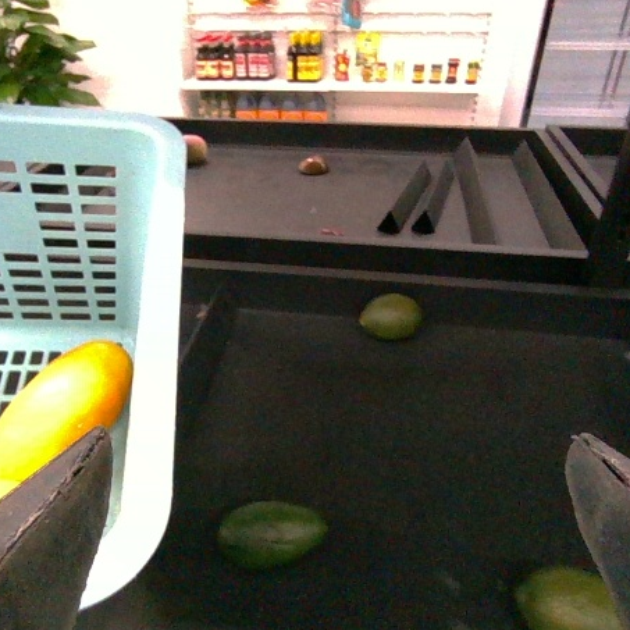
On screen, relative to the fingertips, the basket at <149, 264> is higher.
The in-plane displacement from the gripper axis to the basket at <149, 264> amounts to 3.2 inches left and 1.7 inches down.
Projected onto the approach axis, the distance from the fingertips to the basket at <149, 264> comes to 7.2 inches.
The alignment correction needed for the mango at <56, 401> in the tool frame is 6.2 inches left and 5.7 inches down.
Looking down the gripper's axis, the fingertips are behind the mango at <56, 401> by 7.9 inches.
